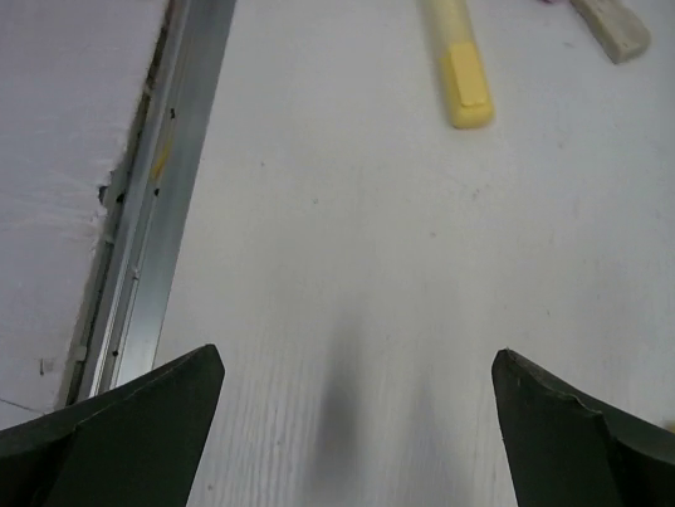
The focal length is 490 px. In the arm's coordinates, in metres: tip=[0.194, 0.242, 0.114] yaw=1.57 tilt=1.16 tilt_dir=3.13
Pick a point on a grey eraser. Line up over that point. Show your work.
Grey eraser: pixel (615, 23)
Where the gripper would land: (361, 393)
Error right in the picture ≈ 0.143 m
Error up in the picture ≈ 0.207 m
Picture right, in the arm's axes = (cos(yaw), sin(yaw)) = (cos(1.57), sin(1.57)) = (0.001, 1.000)
Picture up, in the arm's axes = (-sin(yaw), cos(yaw)) = (-1.000, 0.001)
Move = error right × picture right + error up × picture up = 0.143 × (0.001, 1.000) + 0.207 × (-1.000, 0.001) = (-0.207, 0.143) m
Target = tip + move = (0.194, 0.242) + (-0.207, 0.143) = (-0.013, 0.385) m
Length of the move = √((-0.207)² + 0.143²) = 0.252 m
Lined up before the move (within 0.02 m)? 0.252 ≥ 0.02, so no
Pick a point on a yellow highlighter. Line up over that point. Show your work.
Yellow highlighter: pixel (469, 103)
Where the gripper would land: (361, 393)
Error right in the picture ≈ 0.057 m
Error up in the picture ≈ 0.152 m
Picture right, in the arm's axes = (cos(yaw), sin(yaw)) = (cos(1.57), sin(1.57)) = (0.001, 1.000)
Picture up, in the arm's axes = (-sin(yaw), cos(yaw)) = (-1.000, 0.001)
Move = error right × picture right + error up × picture up = 0.057 × (0.001, 1.000) + 0.152 × (-1.000, 0.001) = (-0.152, 0.057) m
Target = tip + move = (0.194, 0.242) + (-0.152, 0.057) = (0.042, 0.299) m
Length of the move = √((-0.152)² + 0.057²) = 0.162 m
Lined up before the move (within 0.02 m)? 0.162 ≥ 0.02, so no
